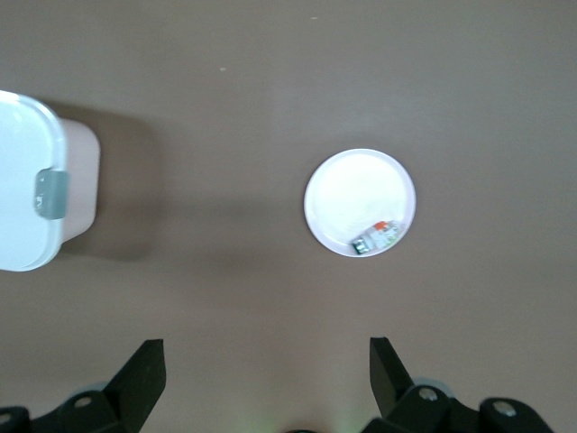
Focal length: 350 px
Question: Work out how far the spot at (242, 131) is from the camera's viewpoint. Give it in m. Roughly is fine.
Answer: Looks like 0.59 m.

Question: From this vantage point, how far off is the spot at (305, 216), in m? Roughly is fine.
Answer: 0.61 m.

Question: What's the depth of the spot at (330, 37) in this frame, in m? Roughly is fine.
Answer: It's 0.56 m away.

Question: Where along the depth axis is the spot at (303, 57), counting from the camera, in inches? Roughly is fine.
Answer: It's roughly 22 in from the lens.

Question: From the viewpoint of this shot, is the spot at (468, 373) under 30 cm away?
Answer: Nope

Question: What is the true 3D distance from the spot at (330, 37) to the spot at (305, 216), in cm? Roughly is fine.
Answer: approx 30 cm

